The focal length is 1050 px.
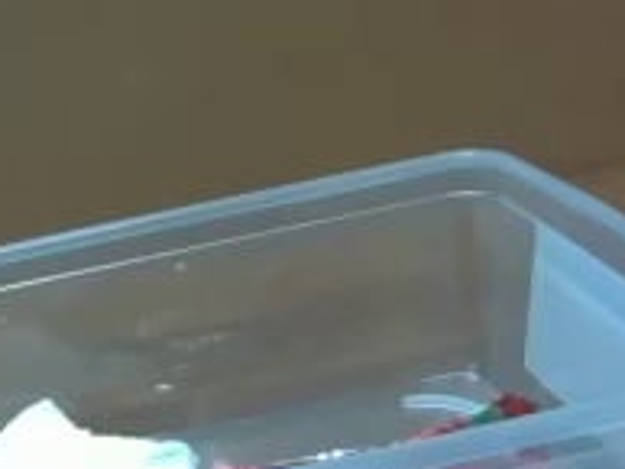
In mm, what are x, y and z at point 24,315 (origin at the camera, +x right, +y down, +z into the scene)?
(-118, 33, 423)

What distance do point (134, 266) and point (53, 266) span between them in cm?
3.3

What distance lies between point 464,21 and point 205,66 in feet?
0.48

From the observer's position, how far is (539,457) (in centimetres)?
28.4

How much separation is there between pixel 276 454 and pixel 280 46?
26.1 cm

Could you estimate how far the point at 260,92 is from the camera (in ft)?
2.02

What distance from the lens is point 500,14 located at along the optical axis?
0.64 m

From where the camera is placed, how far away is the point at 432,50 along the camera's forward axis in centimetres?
63.8

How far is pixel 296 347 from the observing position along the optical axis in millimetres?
464

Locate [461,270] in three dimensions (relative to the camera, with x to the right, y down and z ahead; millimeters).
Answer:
(57, 15, 461)

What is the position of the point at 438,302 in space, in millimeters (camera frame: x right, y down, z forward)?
(49, 29, 468)

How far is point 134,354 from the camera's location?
17.51 inches

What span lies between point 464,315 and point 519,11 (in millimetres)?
240

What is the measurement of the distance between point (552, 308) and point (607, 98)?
0.30 metres

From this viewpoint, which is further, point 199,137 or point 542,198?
point 199,137

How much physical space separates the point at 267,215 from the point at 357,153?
0.706 ft

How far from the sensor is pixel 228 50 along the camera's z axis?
60.0cm

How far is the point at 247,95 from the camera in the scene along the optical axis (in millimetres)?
614

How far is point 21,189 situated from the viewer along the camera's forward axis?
1.943 ft

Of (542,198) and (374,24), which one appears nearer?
(542,198)
